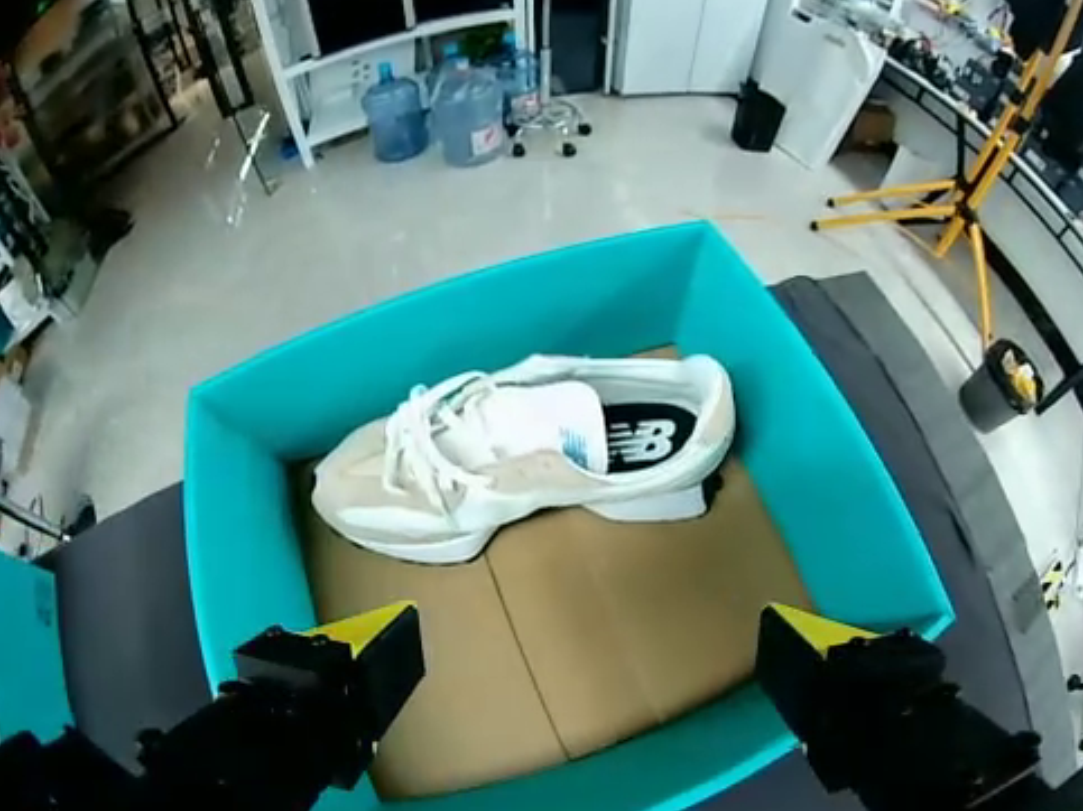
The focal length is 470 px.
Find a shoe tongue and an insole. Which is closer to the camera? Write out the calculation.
Shoe tongue: pixel (519, 420), depth ≈ 26.9 cm
Insole: pixel (646, 435), depth ≈ 31.9 cm
Depths: 26.9 < 31.9
Closer: shoe tongue
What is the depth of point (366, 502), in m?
0.268
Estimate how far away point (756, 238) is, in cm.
162.2
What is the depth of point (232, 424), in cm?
25.8
